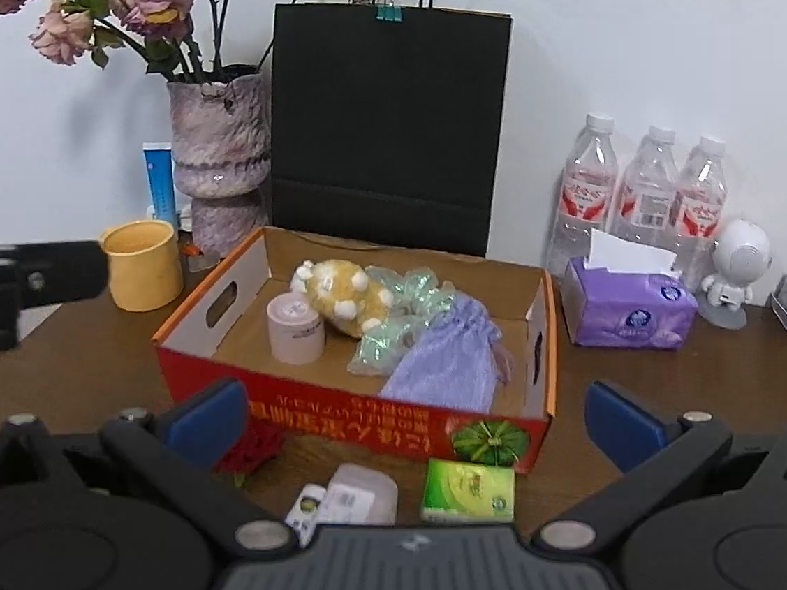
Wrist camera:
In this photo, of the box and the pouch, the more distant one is the pouch.
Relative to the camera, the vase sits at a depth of 23 inches.
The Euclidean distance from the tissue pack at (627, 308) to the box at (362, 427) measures 12 inches.
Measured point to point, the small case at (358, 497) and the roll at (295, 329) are 8 inches apart.
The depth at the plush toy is 18 inches.
